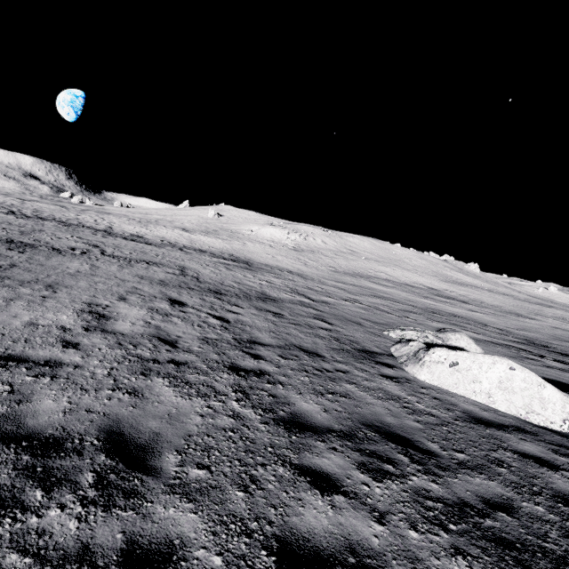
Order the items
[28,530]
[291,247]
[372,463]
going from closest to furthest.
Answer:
[28,530], [372,463], [291,247]

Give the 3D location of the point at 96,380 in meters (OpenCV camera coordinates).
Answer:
(-3.30, 1.69, 4.99)

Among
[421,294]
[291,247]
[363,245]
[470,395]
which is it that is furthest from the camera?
[363,245]

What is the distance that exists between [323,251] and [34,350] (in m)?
49.2

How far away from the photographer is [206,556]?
243 centimetres

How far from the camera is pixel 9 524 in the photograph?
2.45 metres

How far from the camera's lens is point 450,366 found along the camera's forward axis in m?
7.73

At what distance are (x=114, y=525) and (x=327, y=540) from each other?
1.99 meters

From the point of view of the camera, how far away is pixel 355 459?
4.08 meters

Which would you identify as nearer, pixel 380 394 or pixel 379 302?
pixel 380 394

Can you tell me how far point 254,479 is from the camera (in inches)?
133

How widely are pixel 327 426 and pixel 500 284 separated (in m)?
93.6

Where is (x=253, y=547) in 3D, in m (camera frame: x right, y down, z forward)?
(-0.28, 2.38, 2.58)

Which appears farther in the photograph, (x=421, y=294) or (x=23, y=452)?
(x=421, y=294)

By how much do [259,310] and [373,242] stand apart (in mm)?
64767

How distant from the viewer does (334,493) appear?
337 centimetres

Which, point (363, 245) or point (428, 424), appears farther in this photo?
point (363, 245)

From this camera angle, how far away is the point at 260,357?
7.42 meters

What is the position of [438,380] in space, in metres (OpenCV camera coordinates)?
(4.17, 2.61, 7.69)

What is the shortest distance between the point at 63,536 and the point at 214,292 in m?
11.9

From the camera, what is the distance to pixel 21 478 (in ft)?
9.52

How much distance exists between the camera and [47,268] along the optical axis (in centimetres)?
1230

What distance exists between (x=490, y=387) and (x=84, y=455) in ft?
27.4
